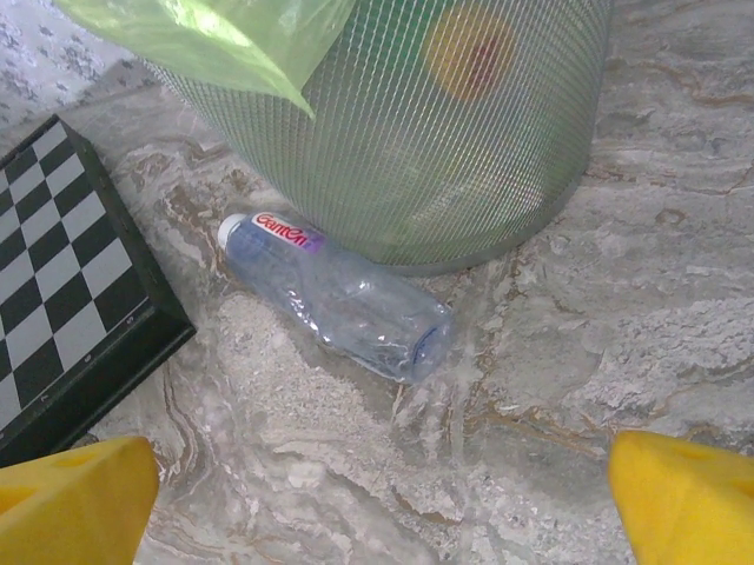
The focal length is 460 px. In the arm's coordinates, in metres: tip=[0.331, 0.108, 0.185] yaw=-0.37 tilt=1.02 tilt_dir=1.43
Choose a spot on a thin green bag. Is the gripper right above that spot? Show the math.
Thin green bag: pixel (260, 46)
Where the gripper would land: (501, 513)
Gap right in the picture ≈ -0.024 m
Gap up in the picture ≈ 0.109 m
Picture right, in the arm's axes = (cos(yaw), sin(yaw)) = (cos(-0.37), sin(-0.37)) = (0.932, -0.362)
Picture up, in the arm's axes = (-sin(yaw), cos(yaw)) = (0.362, 0.932)
Move = gap right · picture right + gap up · picture up = -0.024 · (0.932, -0.362) + 0.109 · (0.362, 0.932) = (0.017, 0.110) m
Goal = tip + move = (0.331, 0.108) + (0.017, 0.110) = (0.348, 0.218) m
Distance to move = √(0.017² + 0.110²) = 0.111 m
Lined up (within 0.02 m)? 0.111 ≥ 0.02, so no
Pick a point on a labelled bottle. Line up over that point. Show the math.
Labelled bottle: pixel (365, 312)
Where the gripper would land: (501, 513)
Gap right in the picture ≈ -0.052 m
Gap up in the picture ≈ 0.097 m
Picture right, in the arm's axes = (cos(yaw), sin(yaw)) = (cos(-0.37), sin(-0.37)) = (0.932, -0.362)
Picture up, in the arm's axes = (-sin(yaw), cos(yaw)) = (0.362, 0.932)
Move = gap right · picture right + gap up · picture up = -0.052 · (0.932, -0.362) + 0.097 · (0.362, 0.932) = (-0.013, 0.109) m
Goal = tip + move = (0.331, 0.108) + (-0.013, 0.109) = (0.318, 0.217) m
Distance to move = √((-0.013)² + 0.109²) = 0.110 m
Lined up already (within 0.02 m)? 0.110 ≥ 0.02, so no
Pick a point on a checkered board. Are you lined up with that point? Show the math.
Checkered board: pixel (90, 306)
Where the gripper would land: (501, 513)
Gap right in the picture ≈ -0.278 m
Gap up in the picture ≈ 0.146 m
Picture right, in the arm's axes = (cos(yaw), sin(yaw)) = (cos(-0.37), sin(-0.37)) = (0.932, -0.362)
Picture up, in the arm's axes = (-sin(yaw), cos(yaw)) = (0.362, 0.932)
Move = gap right · picture right + gap up · picture up = -0.278 · (0.932, -0.362) + 0.146 · (0.362, 0.932) = (-0.206, 0.237) m
Goal = tip + move = (0.331, 0.108) + (-0.206, 0.237) = (0.125, 0.345) m
Distance to move = √((-0.206)² + 0.237²) = 0.314 m
Lined up (within 0.02 m)? 0.314 ≥ 0.02, so no
